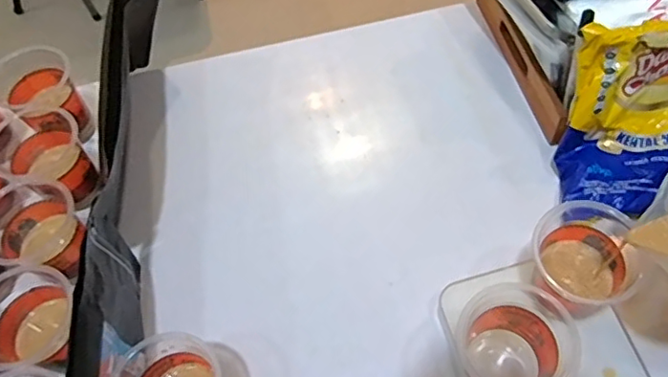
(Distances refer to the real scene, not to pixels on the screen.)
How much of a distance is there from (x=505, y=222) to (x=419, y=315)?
14.2cm

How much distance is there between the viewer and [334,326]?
56.9cm

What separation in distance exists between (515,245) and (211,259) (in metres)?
0.33

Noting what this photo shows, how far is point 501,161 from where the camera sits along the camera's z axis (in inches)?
25.37

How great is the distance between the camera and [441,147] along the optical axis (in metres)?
0.67

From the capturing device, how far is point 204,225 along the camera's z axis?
2.118ft

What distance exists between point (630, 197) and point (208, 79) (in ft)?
1.75

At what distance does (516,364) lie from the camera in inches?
19.80

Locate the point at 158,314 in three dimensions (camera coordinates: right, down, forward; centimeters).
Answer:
(-18.0, 13.0, 59.1)

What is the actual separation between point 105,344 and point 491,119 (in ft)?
1.59

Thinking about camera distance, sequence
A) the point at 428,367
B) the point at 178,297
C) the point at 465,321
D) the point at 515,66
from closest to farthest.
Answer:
the point at 465,321
the point at 428,367
the point at 178,297
the point at 515,66

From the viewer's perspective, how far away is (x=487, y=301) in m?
0.46

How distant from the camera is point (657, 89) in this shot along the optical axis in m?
0.58

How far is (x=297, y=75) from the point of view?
2.440 feet

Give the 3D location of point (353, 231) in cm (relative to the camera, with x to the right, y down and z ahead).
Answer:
(2.2, 4.8, 62.2)

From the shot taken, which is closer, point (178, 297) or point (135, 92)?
point (178, 297)

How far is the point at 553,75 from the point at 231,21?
1652 mm

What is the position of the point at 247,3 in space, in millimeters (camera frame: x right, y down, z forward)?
(-325, -700, 2157)

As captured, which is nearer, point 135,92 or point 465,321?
point 465,321

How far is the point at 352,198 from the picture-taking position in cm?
64.1

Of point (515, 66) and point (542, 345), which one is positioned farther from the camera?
point (515, 66)

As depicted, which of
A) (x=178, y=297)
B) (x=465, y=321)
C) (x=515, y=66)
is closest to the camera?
(x=465, y=321)

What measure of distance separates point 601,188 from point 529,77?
16.9cm
